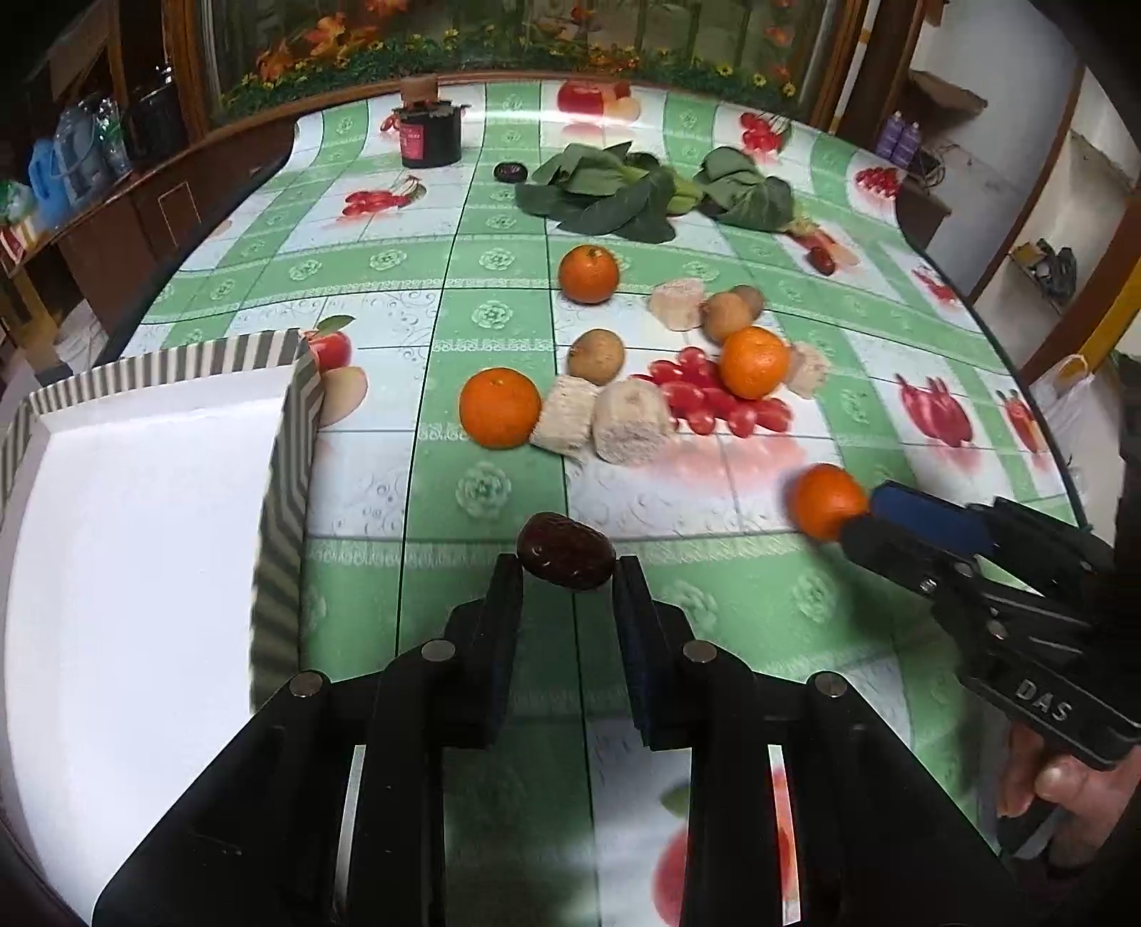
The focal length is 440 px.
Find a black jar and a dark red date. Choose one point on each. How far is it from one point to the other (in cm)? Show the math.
Black jar: at (430, 134), depth ~ 29.2 cm
Dark red date: at (565, 560), depth ~ 11.7 cm
Offset across the image ~ 33.8 cm
Depth offset = 29.2 - 11.7 = 17.5 cm
Distance = sqrt(offset across the image**2 + depth offset**2) = sqrt(33.8**2 + 17.5**2) = 38.1 cm
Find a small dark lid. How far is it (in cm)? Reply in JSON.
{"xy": [510, 172], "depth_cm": 29.5}
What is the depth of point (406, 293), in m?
0.218
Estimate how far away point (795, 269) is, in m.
0.283
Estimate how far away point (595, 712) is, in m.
0.123
